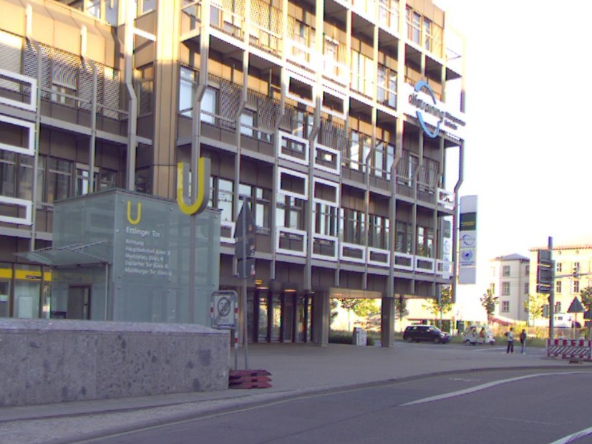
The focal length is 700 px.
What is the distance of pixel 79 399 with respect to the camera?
9.73 m

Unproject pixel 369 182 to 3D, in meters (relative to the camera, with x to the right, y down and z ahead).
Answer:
(3.59, -1.88, 37.83)

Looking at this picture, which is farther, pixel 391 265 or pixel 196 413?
pixel 391 265

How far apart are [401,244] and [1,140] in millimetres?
25592

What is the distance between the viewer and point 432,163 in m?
46.5

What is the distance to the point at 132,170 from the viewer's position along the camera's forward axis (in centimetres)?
2953

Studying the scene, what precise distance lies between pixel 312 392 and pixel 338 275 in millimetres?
25057

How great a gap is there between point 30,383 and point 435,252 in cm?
4005

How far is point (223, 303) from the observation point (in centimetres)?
1378

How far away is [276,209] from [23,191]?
40.3 ft

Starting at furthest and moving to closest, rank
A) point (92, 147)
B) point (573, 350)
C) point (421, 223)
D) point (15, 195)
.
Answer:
1. point (421, 223)
2. point (573, 350)
3. point (92, 147)
4. point (15, 195)

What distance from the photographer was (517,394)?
14.0 m

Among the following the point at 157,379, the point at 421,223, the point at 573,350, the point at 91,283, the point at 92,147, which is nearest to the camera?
the point at 157,379

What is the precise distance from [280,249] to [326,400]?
20.3m

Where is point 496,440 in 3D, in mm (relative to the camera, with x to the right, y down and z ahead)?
(2161, 2316, 8070)

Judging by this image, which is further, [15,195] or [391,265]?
[391,265]

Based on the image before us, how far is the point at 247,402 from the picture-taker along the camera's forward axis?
1057 centimetres

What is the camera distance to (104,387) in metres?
10.4

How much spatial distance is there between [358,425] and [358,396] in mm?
3241

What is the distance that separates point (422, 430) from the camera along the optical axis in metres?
8.69

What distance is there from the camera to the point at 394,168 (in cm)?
4256

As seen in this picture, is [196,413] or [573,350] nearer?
[196,413]

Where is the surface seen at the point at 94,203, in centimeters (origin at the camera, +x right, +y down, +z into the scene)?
(-478, -45, 1639)
